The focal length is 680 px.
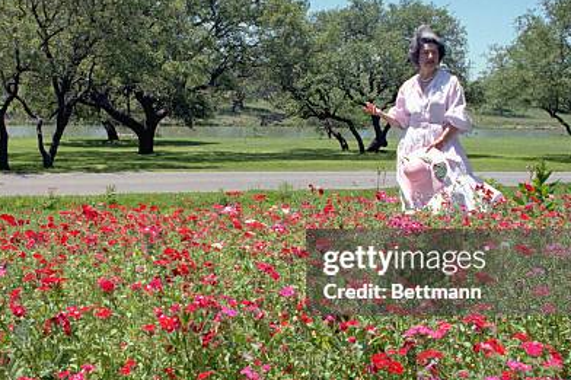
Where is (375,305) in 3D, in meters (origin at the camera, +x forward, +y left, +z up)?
(4.54, -0.58, -0.76)

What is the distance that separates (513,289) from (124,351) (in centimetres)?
288

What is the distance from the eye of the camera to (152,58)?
3051 centimetres

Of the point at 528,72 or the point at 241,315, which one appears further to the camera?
the point at 528,72

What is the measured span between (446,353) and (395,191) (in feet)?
38.5

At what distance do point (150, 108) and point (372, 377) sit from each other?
118ft

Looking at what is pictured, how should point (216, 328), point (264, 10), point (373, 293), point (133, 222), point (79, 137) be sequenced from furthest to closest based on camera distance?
1. point (79, 137)
2. point (264, 10)
3. point (133, 222)
4. point (373, 293)
5. point (216, 328)

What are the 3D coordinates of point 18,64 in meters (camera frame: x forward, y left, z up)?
(23.30, 9.54, 4.47)

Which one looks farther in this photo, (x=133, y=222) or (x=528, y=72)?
(x=528, y=72)

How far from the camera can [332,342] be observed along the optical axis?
3.65 m

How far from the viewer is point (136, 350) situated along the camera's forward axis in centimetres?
393

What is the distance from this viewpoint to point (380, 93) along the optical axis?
156ft

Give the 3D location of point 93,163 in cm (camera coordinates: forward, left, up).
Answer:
(2754, 798, 109)

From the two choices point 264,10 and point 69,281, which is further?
point 264,10

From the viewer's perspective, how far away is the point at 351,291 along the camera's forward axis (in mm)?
4714

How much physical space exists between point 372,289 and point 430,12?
54.6 meters

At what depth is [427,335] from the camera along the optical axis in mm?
3362

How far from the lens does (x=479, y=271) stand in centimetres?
555

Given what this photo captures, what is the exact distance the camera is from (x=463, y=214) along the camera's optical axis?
26.5ft

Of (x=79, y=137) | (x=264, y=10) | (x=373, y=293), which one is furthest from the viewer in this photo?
(x=79, y=137)

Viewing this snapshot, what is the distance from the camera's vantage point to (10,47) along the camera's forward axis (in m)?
22.6

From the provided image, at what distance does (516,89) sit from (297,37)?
1287 centimetres

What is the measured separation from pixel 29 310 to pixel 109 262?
1844mm
